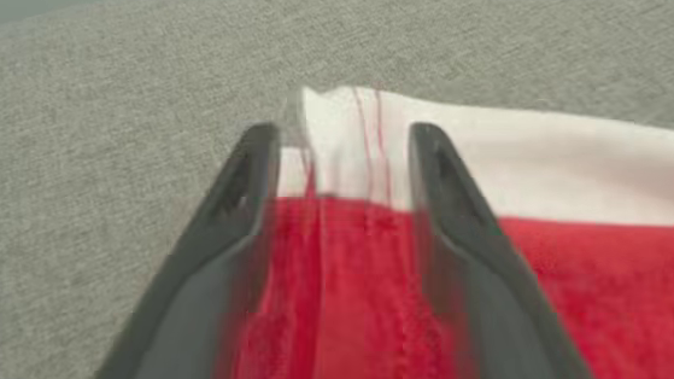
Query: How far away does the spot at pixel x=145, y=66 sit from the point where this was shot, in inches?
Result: About 7.0 in.
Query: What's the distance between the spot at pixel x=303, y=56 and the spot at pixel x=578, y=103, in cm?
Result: About 8.1 cm.
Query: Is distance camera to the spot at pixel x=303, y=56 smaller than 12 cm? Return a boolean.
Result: False
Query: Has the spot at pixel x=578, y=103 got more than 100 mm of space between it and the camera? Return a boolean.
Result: True
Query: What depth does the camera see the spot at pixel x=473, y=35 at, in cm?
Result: About 18.6 cm.
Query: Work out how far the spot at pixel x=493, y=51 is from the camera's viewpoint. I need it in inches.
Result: About 7.1 in.
